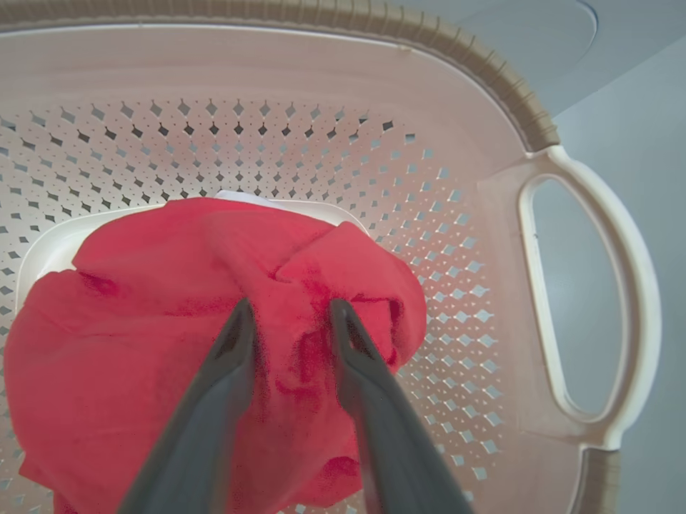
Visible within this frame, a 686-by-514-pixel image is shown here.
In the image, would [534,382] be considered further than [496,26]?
No

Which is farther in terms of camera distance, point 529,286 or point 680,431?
point 680,431

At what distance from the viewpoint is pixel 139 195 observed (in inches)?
7.35

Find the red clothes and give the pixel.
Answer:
(129, 343)

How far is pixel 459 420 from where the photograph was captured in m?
0.15

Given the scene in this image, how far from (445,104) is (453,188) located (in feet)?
0.11

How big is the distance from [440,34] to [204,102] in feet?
0.32

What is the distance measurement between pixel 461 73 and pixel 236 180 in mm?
126

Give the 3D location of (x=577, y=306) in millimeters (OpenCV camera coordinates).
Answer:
(190, 41, 306)

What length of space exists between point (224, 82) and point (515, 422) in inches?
6.78

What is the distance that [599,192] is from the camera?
10.6 centimetres

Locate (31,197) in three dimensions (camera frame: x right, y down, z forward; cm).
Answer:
(-16.4, -3.1, 16.2)

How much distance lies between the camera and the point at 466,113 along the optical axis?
0.429 ft

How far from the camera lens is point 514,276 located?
0.13m

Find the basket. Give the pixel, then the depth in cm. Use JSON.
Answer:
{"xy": [564, 165], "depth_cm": 11.3}

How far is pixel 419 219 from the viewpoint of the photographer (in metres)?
0.17

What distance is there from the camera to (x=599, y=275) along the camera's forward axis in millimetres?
320

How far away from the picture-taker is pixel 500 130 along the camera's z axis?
0.12 metres
